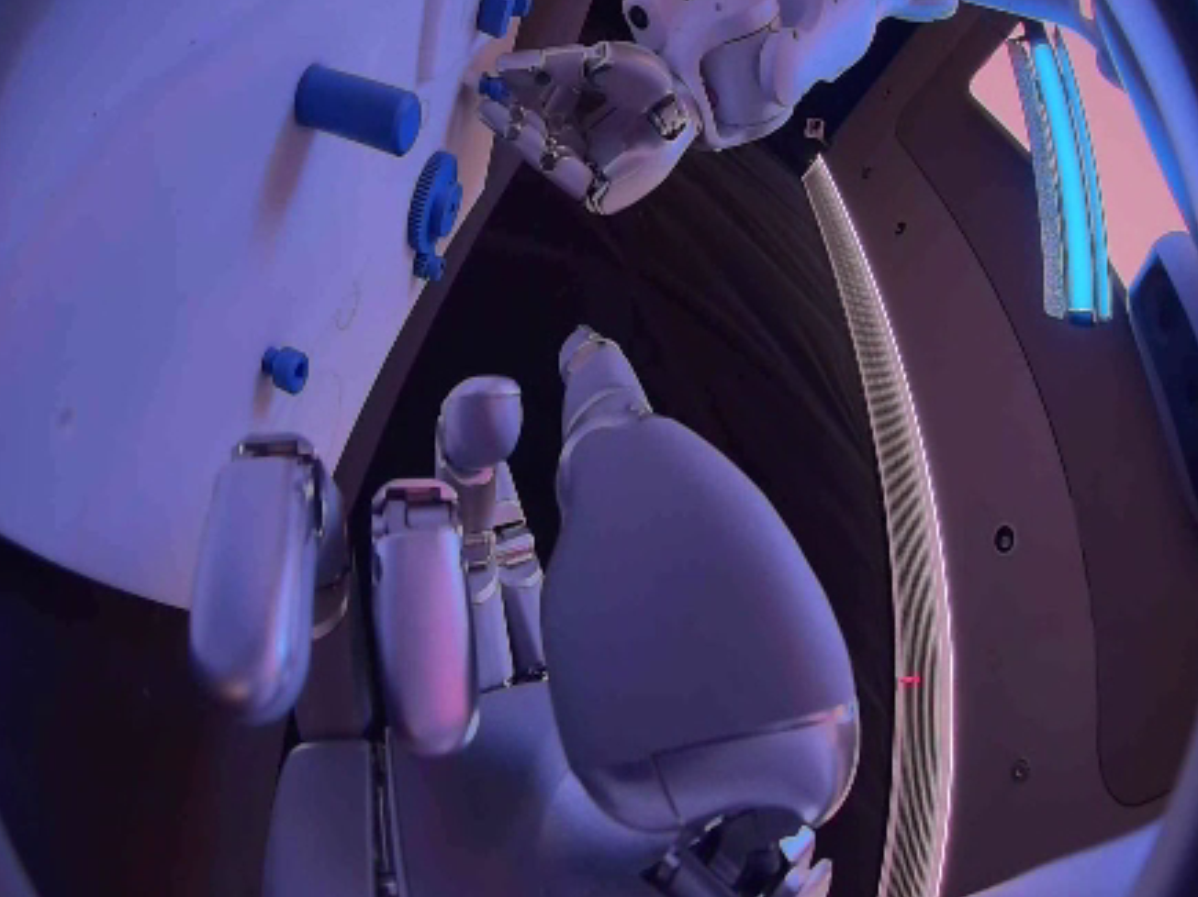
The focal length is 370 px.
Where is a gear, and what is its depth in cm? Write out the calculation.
Position in the image: (431, 210)
Opposite edges: (421, 276), (446, 152)
Span in pixels = sqrt((446 - 421)^2 + (276 - 152)^2) = 126 px
True span: about 7.6 cm
Depth = focal length * true span / span in pixels = 370 * 7.6 / 126 = 22.3 cm
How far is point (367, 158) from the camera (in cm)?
13.4
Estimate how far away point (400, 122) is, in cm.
7.9
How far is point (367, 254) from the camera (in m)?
0.17
